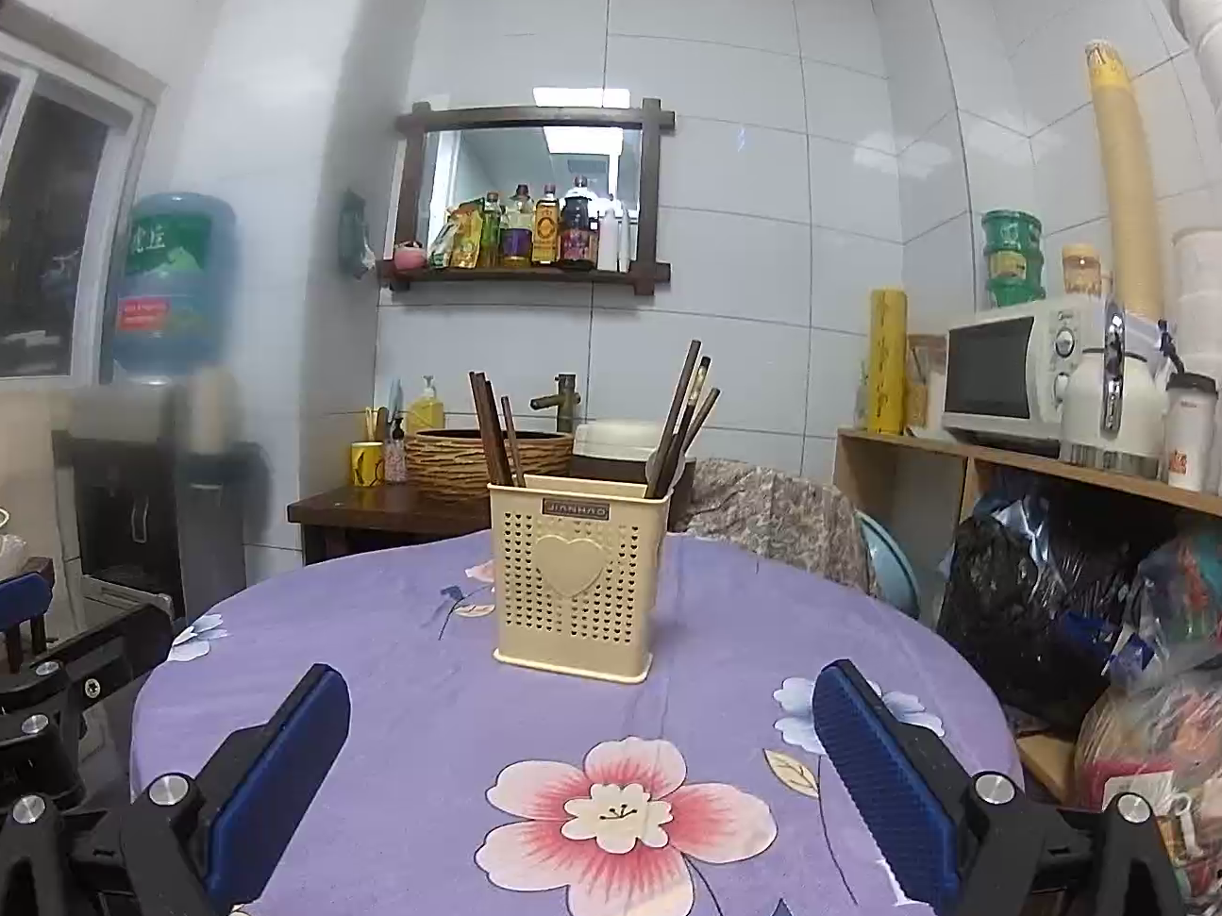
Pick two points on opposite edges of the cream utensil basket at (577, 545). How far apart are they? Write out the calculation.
True size ≈ 13.1 cm
Edges: (495, 567), (656, 586)
Size in pixels = √((656 - 495)² + (586 - 567)²) = 162 px
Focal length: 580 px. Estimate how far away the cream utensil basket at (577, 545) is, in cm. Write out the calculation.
Distance = focal length × true size / size in pixels = 580 × 13.1 / 162 = 46.9 cm
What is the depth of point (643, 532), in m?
0.432
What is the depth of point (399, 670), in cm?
45.3
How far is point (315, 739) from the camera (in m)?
0.094
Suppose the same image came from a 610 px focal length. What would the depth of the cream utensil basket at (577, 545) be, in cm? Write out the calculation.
Distance = focal length × true size / size in pixels = 610 × 13.1 / 162 = 49.3 cm
